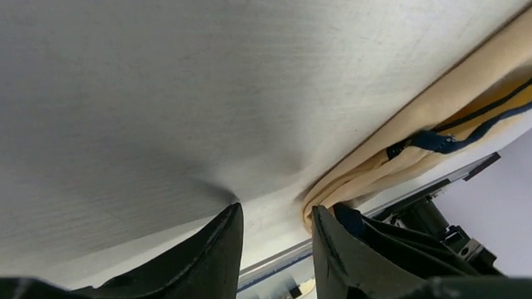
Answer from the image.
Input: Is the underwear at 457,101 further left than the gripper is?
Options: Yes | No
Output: No
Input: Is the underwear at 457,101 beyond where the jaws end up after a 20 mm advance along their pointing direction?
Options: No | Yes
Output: Yes
